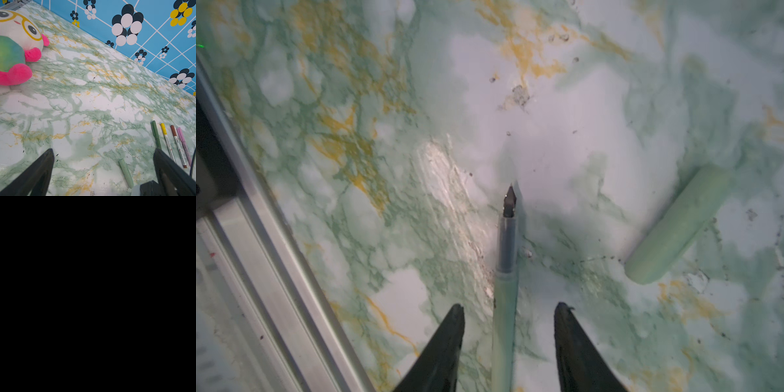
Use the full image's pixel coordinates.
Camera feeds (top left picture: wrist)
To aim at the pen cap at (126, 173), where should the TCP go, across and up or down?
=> The offset is 58 mm right and 195 mm down.
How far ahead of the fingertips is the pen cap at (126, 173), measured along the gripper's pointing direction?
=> 90 mm from the fingertips.
